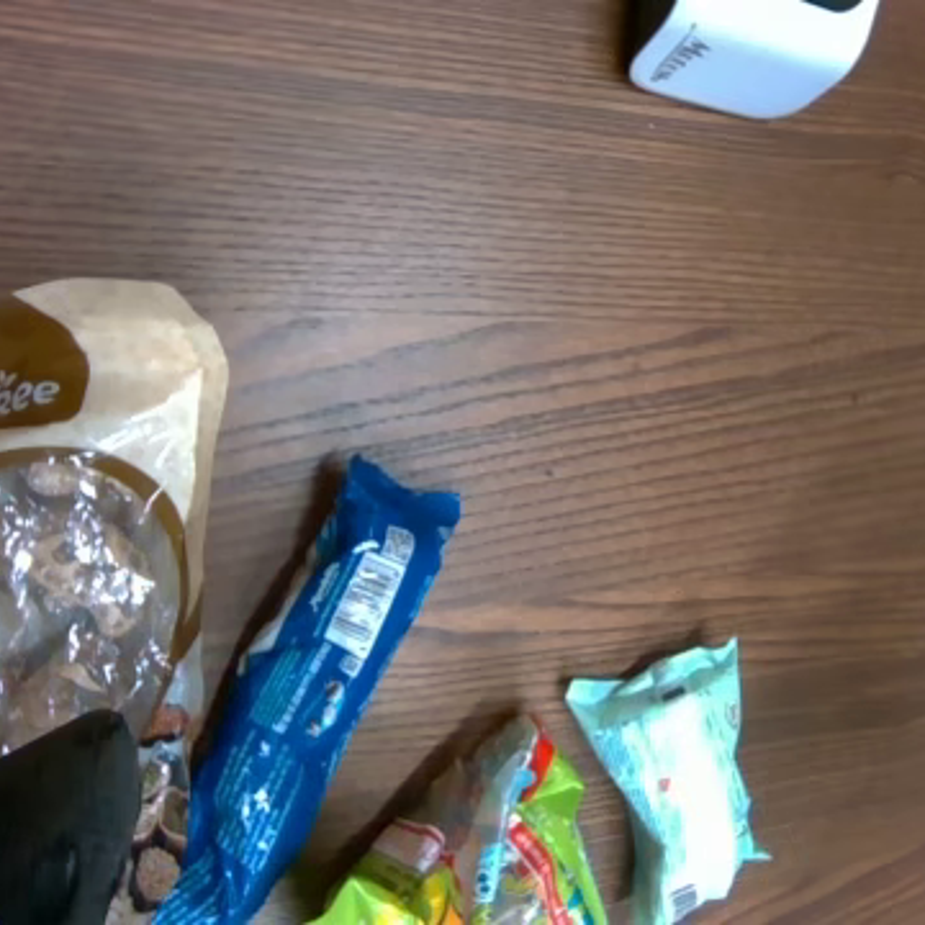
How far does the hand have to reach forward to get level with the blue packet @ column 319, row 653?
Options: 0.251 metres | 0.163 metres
0.163 metres

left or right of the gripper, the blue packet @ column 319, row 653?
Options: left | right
left

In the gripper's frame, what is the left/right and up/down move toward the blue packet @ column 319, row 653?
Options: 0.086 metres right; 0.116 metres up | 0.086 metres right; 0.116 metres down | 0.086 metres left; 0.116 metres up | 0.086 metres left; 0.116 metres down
0.086 metres left; 0.116 metres down

